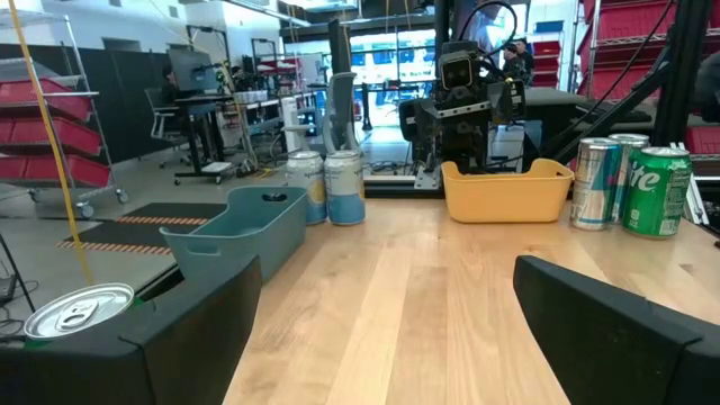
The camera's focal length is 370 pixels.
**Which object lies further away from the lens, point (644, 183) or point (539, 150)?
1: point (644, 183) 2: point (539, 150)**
2: point (539, 150)

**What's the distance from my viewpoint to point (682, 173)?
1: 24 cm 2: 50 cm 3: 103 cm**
2: 50 cm

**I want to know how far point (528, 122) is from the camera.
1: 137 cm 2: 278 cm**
1: 137 cm

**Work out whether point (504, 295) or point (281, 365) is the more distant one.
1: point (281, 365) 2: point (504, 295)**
2: point (504, 295)

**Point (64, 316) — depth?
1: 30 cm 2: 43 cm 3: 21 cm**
3: 21 cm

